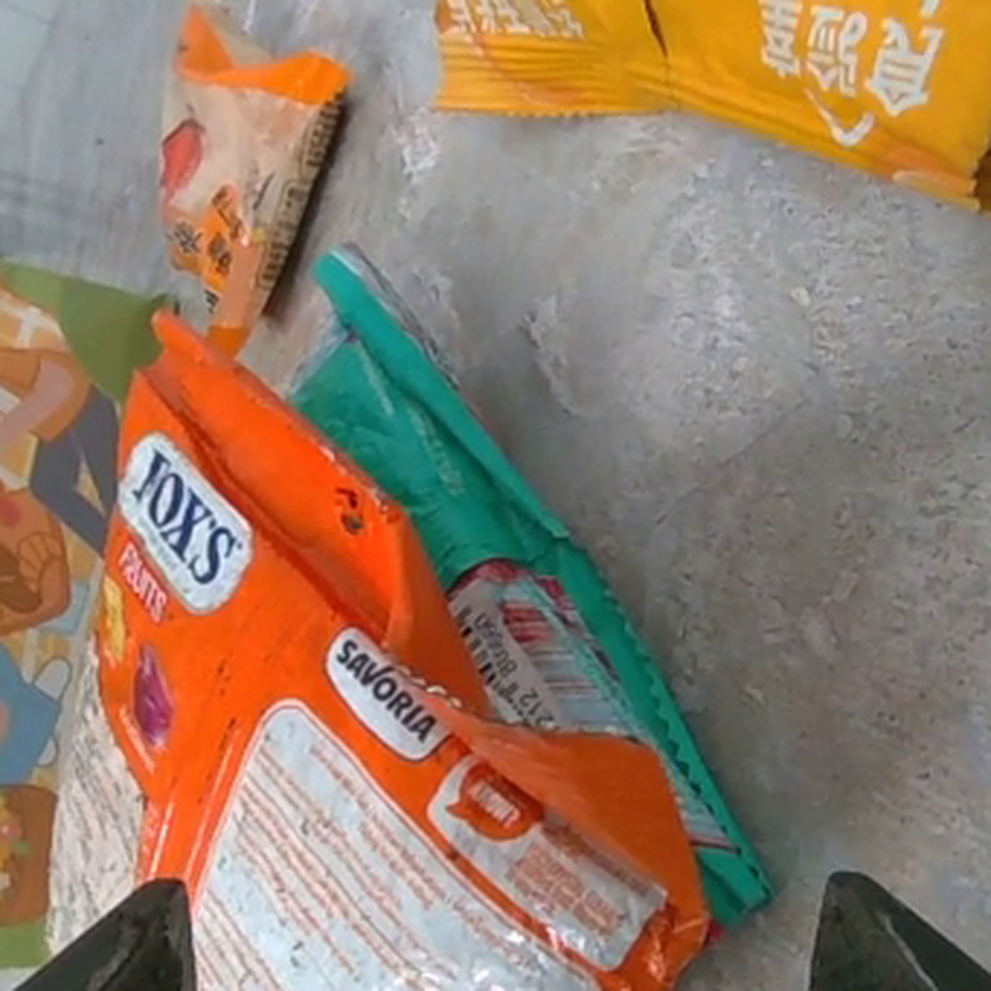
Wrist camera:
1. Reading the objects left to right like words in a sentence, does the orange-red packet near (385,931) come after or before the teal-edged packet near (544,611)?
Before.
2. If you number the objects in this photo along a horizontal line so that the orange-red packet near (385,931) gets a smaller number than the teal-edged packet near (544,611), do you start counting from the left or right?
Left.
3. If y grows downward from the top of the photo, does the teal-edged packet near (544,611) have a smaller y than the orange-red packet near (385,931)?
Yes.
